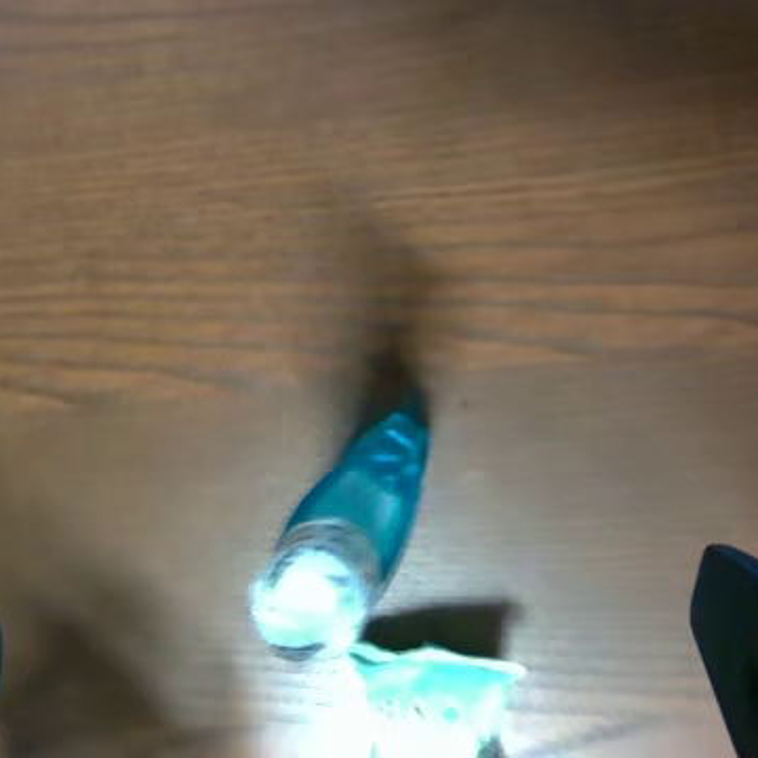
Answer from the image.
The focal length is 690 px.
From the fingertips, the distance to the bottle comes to 0.094 metres.
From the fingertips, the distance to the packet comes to 0.263 metres.
